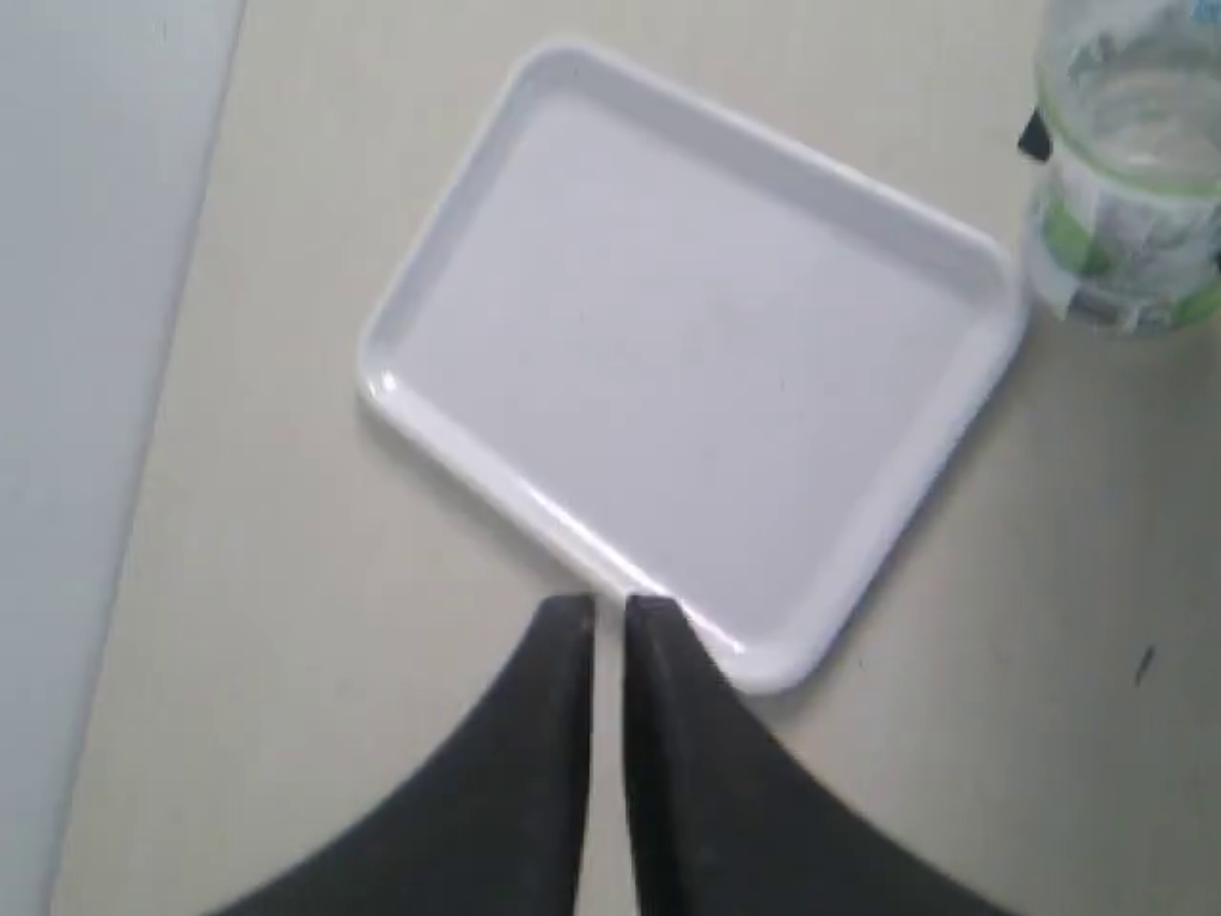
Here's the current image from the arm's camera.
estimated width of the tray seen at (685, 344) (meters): 0.26
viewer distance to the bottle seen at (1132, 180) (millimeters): 235
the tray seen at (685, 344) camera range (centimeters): 40
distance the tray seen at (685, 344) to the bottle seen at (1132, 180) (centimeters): 20
